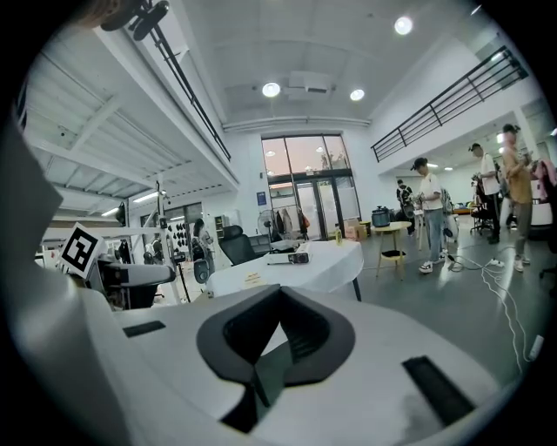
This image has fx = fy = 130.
**Camera distance of the stove at [289, 256]?**
0.89 meters.

**From where this photo was taken, how far away is pixel [360, 180]?**
4.74 meters.

**Estimate how far from the lens pixel [373, 201] is.**
4.69 meters.

**Would you say pixel [353, 249] lies more than 0.4 meters from where the camera is? Write 1 for yes and 0 for no.**
1

**Estimate the distance from the camera to pixel [187, 137].**
1.44 meters.

**What is the distance between the camera and pixel [267, 122]?**
4.28 meters.

**depth of pixel [313, 102]**
4.00 meters.

